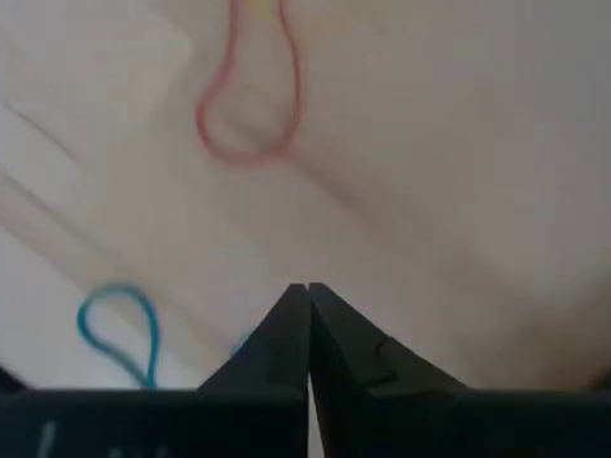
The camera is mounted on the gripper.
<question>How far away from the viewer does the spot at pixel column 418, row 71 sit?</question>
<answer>approx. 5.8 inches</answer>
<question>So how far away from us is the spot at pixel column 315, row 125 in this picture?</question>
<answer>approx. 6.1 inches</answer>
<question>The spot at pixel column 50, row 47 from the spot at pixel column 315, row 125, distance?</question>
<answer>approx. 4.2 inches</answer>
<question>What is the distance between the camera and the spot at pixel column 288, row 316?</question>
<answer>approx. 3.0 inches</answer>
